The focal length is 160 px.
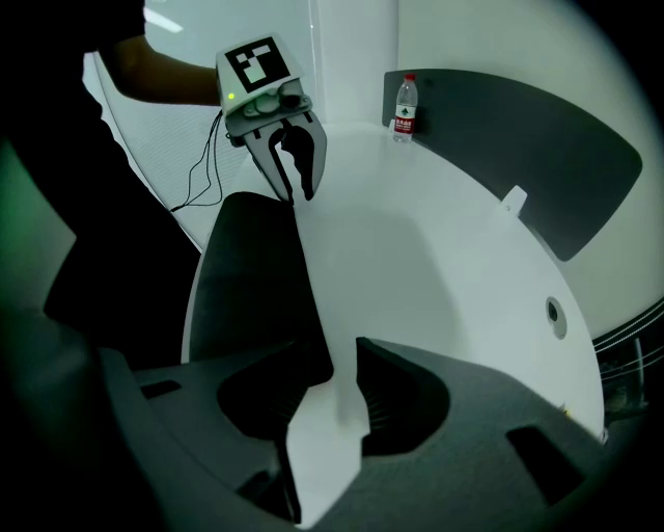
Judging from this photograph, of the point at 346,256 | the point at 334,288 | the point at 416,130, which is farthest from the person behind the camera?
the point at 416,130

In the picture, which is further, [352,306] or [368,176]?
[368,176]

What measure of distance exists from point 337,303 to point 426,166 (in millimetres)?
398

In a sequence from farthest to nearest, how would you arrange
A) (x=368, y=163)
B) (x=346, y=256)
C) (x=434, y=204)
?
(x=368, y=163) → (x=434, y=204) → (x=346, y=256)

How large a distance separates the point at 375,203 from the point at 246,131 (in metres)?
0.203

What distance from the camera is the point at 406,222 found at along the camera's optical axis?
20.6cm

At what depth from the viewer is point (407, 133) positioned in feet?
1.323

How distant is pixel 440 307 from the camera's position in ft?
0.450

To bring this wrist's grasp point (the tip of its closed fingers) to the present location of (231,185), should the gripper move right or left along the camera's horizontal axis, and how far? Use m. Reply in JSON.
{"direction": "left", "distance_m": 0.242}

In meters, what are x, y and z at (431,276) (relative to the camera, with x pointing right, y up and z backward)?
(0.109, -0.017, -0.157)

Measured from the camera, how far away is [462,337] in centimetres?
11.7

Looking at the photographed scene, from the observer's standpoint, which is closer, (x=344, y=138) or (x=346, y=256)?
(x=346, y=256)

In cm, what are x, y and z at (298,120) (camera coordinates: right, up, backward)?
(-4.5, 18.0, -15.6)

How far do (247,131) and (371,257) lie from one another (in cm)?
20.9

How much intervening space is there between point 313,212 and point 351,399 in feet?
0.750

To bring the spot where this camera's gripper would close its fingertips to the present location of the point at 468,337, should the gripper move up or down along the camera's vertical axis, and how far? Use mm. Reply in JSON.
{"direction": "down", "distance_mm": 21}

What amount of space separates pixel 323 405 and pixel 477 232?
0.299 metres

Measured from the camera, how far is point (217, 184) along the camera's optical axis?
0.791 metres

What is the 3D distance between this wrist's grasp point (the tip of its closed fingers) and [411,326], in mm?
83

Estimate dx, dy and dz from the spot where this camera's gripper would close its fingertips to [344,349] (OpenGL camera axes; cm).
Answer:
(1.7, -2.3, -1.7)

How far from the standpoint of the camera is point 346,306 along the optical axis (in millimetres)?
146

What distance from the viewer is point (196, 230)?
973 mm

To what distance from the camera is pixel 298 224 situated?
0.704ft

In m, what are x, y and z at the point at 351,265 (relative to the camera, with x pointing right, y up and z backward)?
(0.020, -0.004, -0.172)

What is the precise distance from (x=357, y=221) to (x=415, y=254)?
0.088 metres

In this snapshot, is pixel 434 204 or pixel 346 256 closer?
pixel 346 256

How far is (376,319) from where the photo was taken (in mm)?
137
